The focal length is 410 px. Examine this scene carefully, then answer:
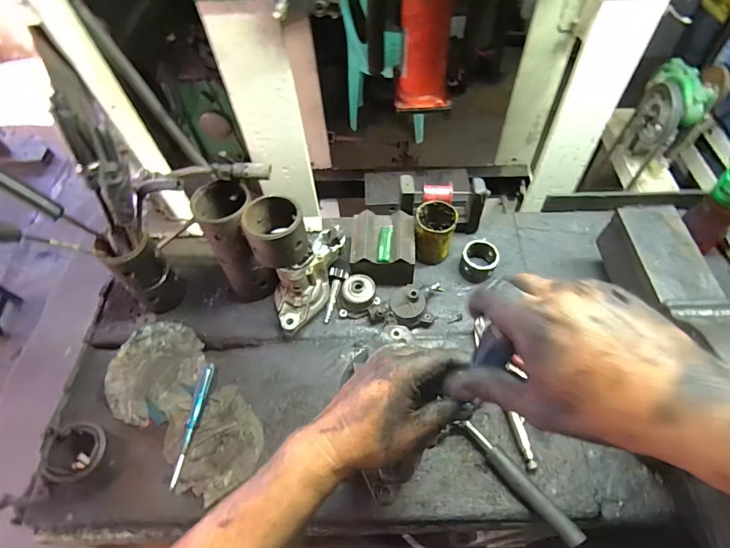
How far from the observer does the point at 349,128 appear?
2.39 metres

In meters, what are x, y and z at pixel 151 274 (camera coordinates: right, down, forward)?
(-0.366, 0.000, 0.720)

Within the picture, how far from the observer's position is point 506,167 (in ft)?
4.20

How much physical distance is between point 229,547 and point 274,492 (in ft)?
0.15

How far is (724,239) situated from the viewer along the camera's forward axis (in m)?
0.81

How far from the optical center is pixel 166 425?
69.7 cm

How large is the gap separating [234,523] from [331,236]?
1.742 feet

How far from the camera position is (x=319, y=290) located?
0.77 metres

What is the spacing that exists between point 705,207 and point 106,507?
3.765ft

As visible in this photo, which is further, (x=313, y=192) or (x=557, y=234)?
(x=313, y=192)

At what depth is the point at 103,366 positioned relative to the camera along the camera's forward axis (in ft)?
2.53

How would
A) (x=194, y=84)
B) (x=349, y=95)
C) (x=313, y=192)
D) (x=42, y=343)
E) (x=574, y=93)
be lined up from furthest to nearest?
(x=349, y=95) → (x=194, y=84) → (x=42, y=343) → (x=313, y=192) → (x=574, y=93)

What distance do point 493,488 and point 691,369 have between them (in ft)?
1.60

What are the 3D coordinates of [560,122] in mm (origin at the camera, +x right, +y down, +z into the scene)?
(409, -317, 834)

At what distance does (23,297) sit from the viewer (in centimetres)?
219.0

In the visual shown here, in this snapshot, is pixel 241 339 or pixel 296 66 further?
pixel 296 66

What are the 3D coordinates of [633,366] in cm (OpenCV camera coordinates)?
(13.9, 4.8, 20.6)

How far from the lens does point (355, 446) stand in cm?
33.2

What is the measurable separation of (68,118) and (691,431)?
69.3 cm

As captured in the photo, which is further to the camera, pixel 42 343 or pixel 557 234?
pixel 42 343

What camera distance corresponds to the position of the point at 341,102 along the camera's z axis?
90.01 inches

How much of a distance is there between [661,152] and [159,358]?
126.2 cm

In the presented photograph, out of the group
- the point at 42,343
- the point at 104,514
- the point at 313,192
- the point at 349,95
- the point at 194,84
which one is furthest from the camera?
the point at 349,95
